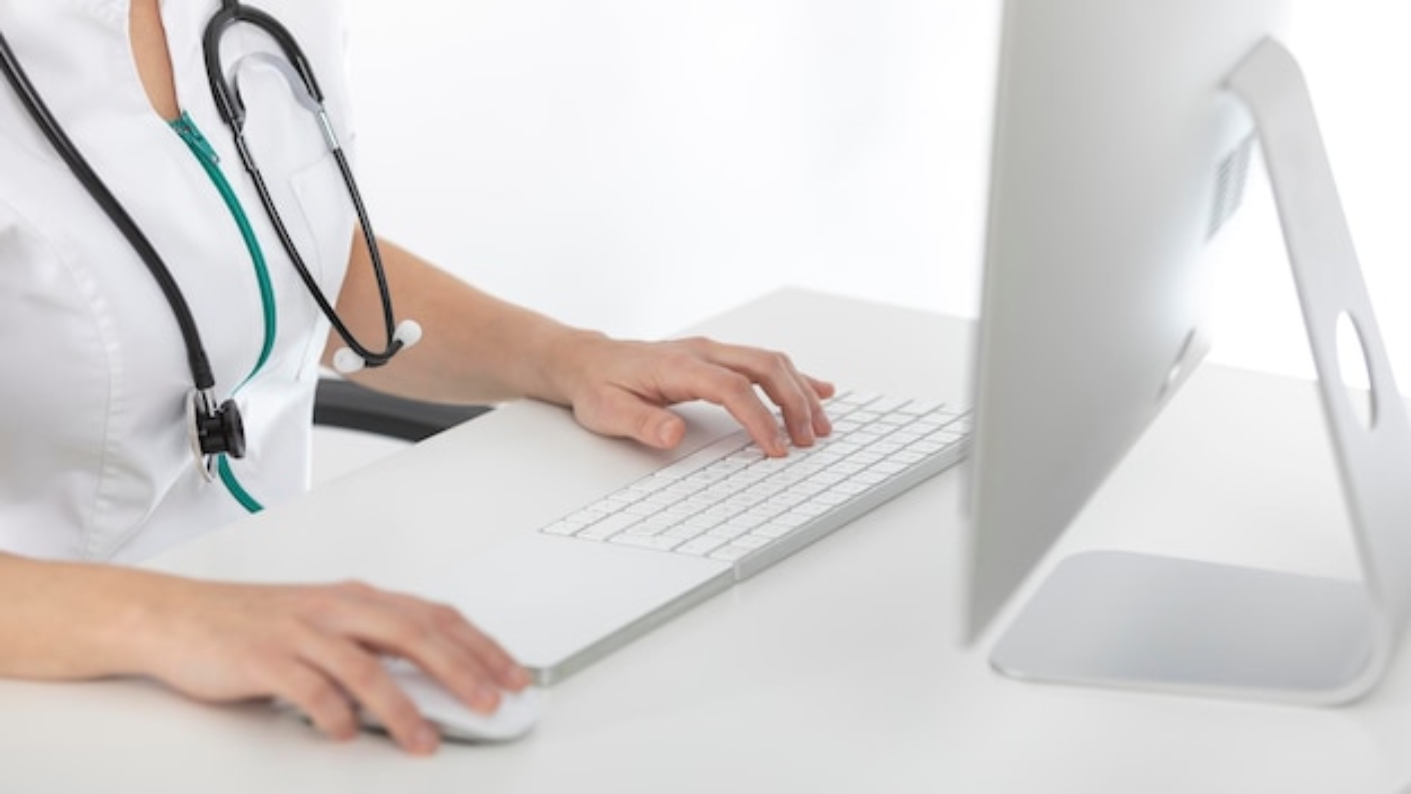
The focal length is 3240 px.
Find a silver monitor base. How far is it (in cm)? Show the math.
Pixel: (1191, 630)
Endpoints: (1015, 625), (1371, 639)
Size in the image = √((1371 − 1015)² + (639 − 625)²) = 356 px
Physical size ≈ 18.0 cm
Depth = focal length × physical size / size in the image = 3240 × 18.0 / 356 = 163.8 cm
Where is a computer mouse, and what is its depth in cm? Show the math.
Pixel: (463, 713)
Endpoints: (364, 711), (535, 722)
Size in the image = √((535 − 364)² + (722 − 711)²) = 171 px
Physical size ≈ 8.0 cm
Depth = focal length × physical size / size in the image = 3240 × 8.0 / 171 = 151.6 cm
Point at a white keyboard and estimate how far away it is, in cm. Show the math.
Pixel: (778, 490)
Endpoints: (544, 531), (968, 431)
Size in the image = √((968 − 544)² + (531 − 431)²) = 436 px
Physical size ≈ 24.2 cm
Depth = focal length × physical size / size in the image = 3240 × 24.2 / 436 = 179.8 cm
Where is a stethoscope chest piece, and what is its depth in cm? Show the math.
Pixel: (213, 431)
Endpoints: (206, 391), (215, 477)
Size in the image = √((215 − 206)² + (477 − 391)²) = 86 px
Physical size ≈ 5.0 cm
Depth = focal length × physical size / size in the image = 3240 × 5.0 / 86 = 188.4 cm
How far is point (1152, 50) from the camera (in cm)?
146.6
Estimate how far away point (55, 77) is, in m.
1.830
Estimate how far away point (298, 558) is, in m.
1.727
